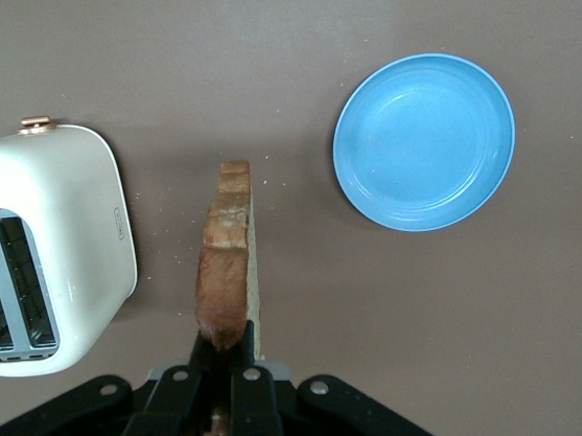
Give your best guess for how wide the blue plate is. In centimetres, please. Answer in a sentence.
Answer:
The real-world width of the blue plate is close to 19.7cm.
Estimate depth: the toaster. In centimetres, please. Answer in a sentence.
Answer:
The distance between the lens and the toaster is 34.0cm.
